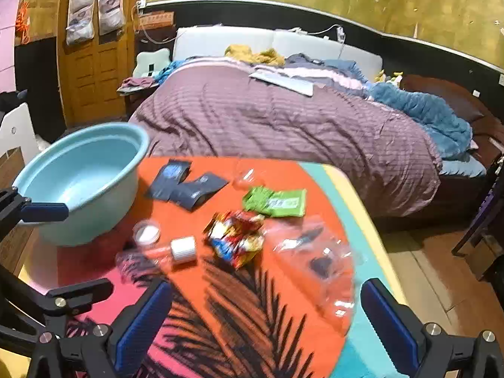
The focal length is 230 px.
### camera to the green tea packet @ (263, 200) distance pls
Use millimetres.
350 millimetres.

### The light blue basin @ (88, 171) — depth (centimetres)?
35 centimetres.

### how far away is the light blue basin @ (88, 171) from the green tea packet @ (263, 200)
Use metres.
0.36 metres.

